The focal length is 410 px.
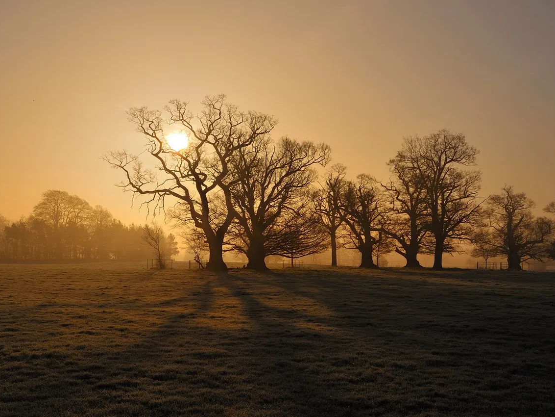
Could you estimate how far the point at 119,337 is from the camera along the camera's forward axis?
15.0m

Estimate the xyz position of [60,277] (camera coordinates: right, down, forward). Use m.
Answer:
(-20.39, 6.49, 39.44)

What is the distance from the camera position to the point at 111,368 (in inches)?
454

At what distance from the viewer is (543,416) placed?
8.32 metres

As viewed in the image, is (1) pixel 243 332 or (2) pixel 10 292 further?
(2) pixel 10 292

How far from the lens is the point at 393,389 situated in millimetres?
9844

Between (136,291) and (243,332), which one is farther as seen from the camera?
(136,291)

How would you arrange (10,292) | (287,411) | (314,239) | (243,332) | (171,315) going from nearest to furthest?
(287,411) < (243,332) < (171,315) < (10,292) < (314,239)

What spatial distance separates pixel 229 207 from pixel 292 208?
8052 mm

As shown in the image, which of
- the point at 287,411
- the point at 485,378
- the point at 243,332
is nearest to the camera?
the point at 287,411

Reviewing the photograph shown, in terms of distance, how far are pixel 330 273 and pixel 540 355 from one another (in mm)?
30783

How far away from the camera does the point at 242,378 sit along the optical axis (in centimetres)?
1059

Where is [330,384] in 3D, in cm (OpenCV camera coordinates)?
(133, 438, 1016)

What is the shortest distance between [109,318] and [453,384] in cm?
1489

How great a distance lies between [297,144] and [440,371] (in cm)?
4060

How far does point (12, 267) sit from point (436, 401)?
201 feet

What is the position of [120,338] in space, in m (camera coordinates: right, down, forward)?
(-5.59, 4.65, 14.86)

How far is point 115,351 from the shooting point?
1313 cm

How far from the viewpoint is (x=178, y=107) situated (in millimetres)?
46773

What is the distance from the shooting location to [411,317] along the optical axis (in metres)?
18.9

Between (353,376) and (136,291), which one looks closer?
(353,376)

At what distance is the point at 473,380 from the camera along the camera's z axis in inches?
413

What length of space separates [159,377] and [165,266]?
47.0 meters
